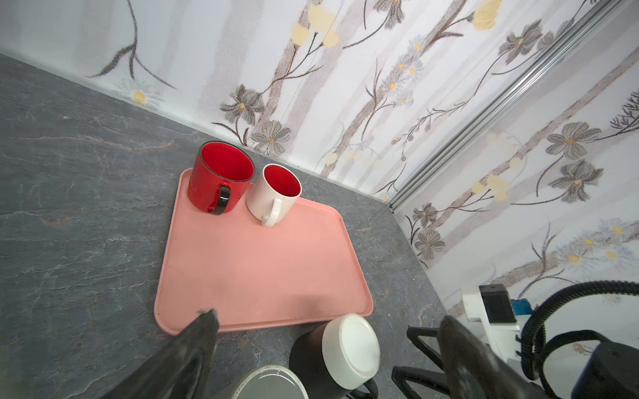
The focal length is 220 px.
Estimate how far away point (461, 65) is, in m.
0.639
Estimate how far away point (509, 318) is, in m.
0.229
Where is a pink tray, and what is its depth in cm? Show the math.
Location: (283, 275)
Endpoints: (166, 248), (368, 289)
Apparent size = sqrt((368 - 166)^2 + (289 - 248)^2) = 206 px
Physical size ≈ 38.4 cm
Distance from the camera = focal length * physical size / apparent size = 220 * 38.4 / 206 = 41.0 cm
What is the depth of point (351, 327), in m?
0.284
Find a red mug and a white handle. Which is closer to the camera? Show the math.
Red mug: at (220, 183), depth ≈ 33.4 cm
White handle: at (269, 219), depth ≈ 38.9 cm
Comparison: 33.4 < 38.9
Closer to the camera: red mug
